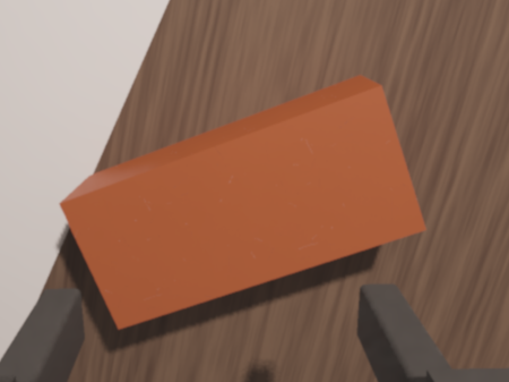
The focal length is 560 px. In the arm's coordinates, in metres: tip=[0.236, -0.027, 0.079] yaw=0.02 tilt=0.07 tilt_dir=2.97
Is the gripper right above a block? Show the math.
Block: at (246, 203)
Where the gripper would land: (229, 235)
Gap right in the picture ≈ 0.005 m
Gap up in the picture ≈ 0.012 m
Picture right, in the arm's axes = (cos(yaw), sin(yaw)) = (cos(0.02), sin(0.02)) = (1.000, 0.020)
Picture up, in the arm's axes = (-sin(yaw), cos(yaw)) = (-0.020, 1.000)
Move = gap right × picture right + gap up × picture up = 0.005 × (1.000, 0.020) + 0.012 × (-0.020, 1.000) = (0.005, 0.012) m
Target = tip + move = (0.236, -0.027) + (0.005, 0.012) = (0.241, -0.015) m
Distance to move = √(0.005² + 0.012²) = 0.013 m
Lined up (within 0.02 m)? 0.013 < 0.02, so yes
